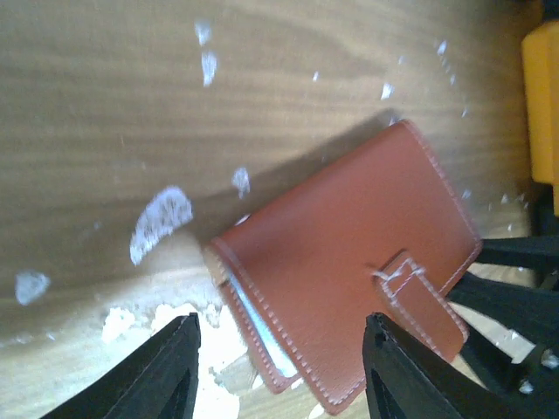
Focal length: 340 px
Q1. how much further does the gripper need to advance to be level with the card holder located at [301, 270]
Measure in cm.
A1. 2.7 centimeters

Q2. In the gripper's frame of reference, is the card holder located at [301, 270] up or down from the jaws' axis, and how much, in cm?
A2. up 0.4 centimeters

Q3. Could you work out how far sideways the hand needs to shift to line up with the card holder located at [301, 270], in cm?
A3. right 0.7 centimeters

